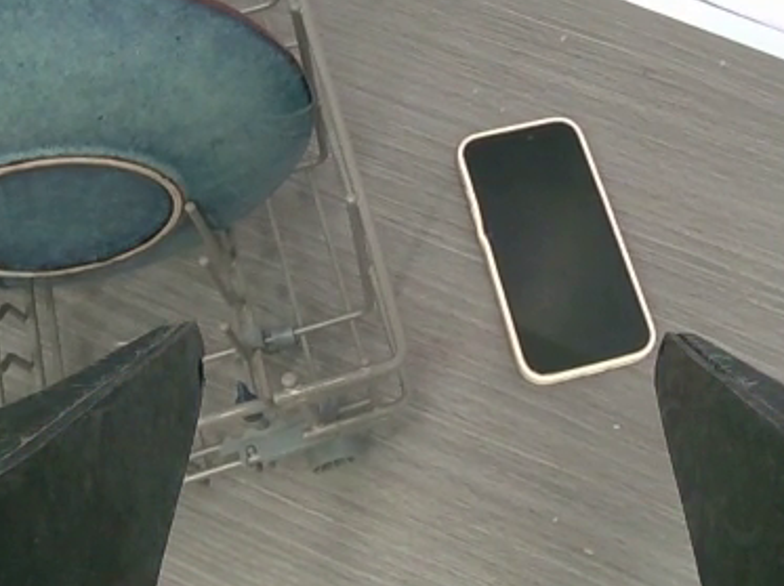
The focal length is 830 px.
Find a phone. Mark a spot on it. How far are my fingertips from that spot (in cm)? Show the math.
Where the fingertips would meet: at (424, 350), depth: about 14.9 cm
Phone: at (566, 282), depth: about 45.1 cm
Forward = object depth - fingertip depth = 45.1 - 14.9 = 30.2 cm
Right of the fingertips: about 7.2 cm
Down from the fingertips: about -0.1 cm
Total distance = sqrt(forward^2 + right^2 + down^2) = sqrt(30.2^2 + 7.2^2 + (-0.1)^2) = 31.0 cm
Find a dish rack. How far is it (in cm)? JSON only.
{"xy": [291, 299], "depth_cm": 44.7}
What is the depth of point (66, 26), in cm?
24.5
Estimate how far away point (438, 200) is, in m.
0.474
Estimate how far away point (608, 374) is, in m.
0.438
